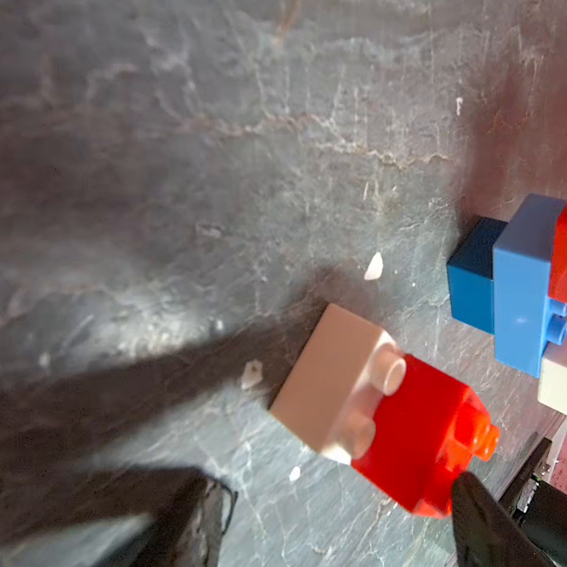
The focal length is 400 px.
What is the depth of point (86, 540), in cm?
7.6
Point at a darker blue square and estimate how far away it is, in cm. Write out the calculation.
Pixel: (472, 278)
Endpoints: (466, 324), (480, 218)
Size in pixels = sqrt((480 - 466)^2 + (324 - 218)^2) = 107 px
Actual size ≈ 4.4 cm
Depth = focal length * actual size / size in pixels = 400 * 4.4 / 107 = 16.4 cm
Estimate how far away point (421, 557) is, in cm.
25.4
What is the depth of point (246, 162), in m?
0.080
